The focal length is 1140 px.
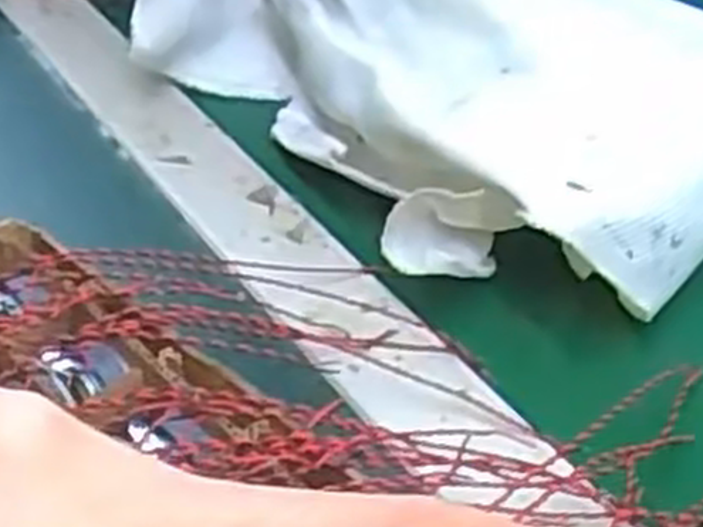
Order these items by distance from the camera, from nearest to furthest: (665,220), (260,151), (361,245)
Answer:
1. (665,220)
2. (361,245)
3. (260,151)

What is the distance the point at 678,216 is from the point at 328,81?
0.511 ft

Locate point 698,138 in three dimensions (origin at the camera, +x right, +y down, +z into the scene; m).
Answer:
(0.123, -0.044, 0.400)

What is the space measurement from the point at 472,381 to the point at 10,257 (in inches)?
6.16

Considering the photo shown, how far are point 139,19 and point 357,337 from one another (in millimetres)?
206

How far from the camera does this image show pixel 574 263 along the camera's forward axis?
0.404 meters

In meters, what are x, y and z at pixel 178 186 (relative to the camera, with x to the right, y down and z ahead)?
(-0.073, -0.032, 0.482)

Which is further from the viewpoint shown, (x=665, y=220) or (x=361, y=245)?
(x=361, y=245)

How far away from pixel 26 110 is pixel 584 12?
258 mm

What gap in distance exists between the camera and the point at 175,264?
1.259 ft

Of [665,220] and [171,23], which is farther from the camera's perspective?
[171,23]

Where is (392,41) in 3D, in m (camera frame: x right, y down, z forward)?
(0.017, -0.093, 0.471)

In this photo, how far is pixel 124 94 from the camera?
52.6 cm

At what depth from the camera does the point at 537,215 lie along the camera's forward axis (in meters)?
0.362

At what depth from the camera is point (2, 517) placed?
0.208 m

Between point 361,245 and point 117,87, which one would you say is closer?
point 361,245

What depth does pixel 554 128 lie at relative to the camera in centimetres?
40.5

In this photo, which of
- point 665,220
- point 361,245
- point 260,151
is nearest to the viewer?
point 665,220

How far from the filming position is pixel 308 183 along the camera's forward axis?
0.469 metres

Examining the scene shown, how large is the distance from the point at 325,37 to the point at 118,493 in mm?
294

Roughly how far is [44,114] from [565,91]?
24.5 centimetres

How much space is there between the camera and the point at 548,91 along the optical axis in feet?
1.400

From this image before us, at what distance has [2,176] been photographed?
497 mm
